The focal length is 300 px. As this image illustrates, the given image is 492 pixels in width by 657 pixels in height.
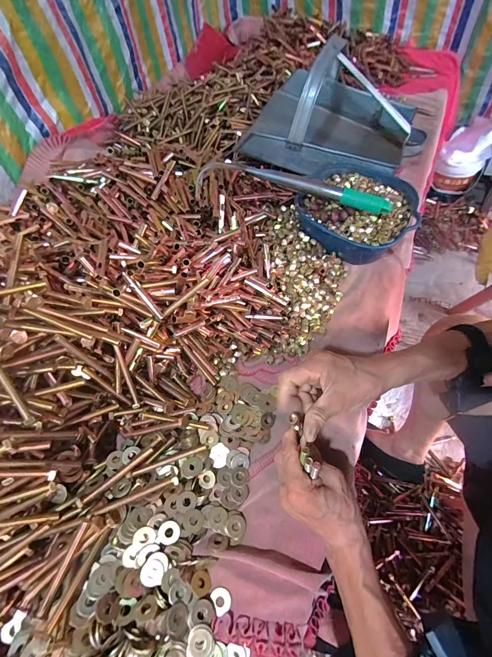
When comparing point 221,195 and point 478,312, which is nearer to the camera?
point 221,195

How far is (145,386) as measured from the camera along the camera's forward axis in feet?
1.55

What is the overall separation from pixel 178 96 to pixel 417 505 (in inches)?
50.50

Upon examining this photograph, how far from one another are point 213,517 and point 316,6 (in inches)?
68.19

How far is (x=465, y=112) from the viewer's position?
134.2cm

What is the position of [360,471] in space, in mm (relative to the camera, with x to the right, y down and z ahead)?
(302, 377, 745)

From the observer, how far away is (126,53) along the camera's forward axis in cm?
102.2

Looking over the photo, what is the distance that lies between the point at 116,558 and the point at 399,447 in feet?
2.05

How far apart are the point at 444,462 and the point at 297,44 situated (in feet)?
4.60

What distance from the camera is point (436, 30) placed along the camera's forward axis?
1209mm

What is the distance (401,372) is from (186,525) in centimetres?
31.8

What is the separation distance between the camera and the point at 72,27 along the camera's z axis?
885 millimetres

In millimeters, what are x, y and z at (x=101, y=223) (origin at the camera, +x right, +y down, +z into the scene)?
(-280, -202, 627)

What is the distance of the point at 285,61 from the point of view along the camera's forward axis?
1.00m

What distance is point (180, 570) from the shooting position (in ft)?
1.14

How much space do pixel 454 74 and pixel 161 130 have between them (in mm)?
1077

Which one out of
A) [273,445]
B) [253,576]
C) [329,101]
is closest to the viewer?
[253,576]

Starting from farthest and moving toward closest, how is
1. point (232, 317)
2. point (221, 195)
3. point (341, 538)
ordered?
point (221, 195)
point (232, 317)
point (341, 538)

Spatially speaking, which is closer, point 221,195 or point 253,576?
point 253,576

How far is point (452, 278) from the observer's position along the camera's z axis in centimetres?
113.2

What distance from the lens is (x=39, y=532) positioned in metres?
0.35

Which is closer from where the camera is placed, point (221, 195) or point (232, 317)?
point (232, 317)

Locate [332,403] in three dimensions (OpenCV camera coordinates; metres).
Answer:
(0.099, 0.087, 0.330)
